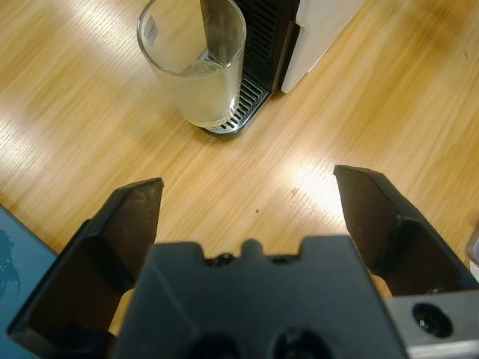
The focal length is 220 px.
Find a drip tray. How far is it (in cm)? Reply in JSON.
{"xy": [253, 95], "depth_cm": 23.5}
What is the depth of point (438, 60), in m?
0.281
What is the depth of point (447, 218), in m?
0.253
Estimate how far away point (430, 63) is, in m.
0.280
